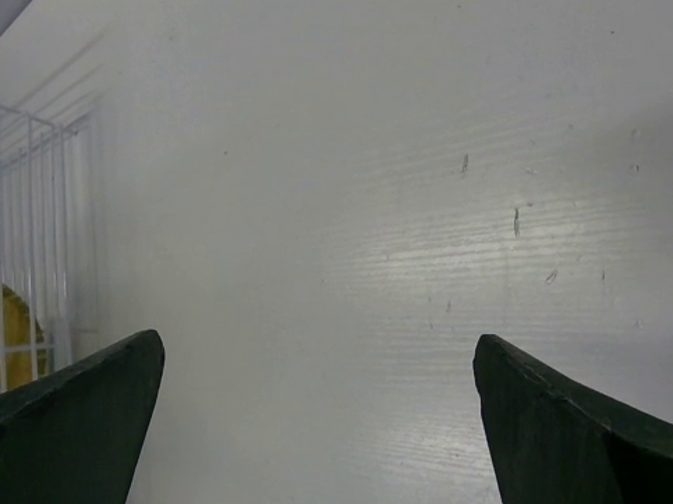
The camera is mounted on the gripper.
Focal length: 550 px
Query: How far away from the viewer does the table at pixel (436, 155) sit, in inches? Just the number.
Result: 10.4
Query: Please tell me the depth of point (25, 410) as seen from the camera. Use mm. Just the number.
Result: 88
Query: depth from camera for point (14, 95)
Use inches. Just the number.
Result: 25.3
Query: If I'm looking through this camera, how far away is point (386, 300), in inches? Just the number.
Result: 11.1
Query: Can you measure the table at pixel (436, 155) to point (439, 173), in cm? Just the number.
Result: 0.9
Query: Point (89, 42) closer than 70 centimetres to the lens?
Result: yes
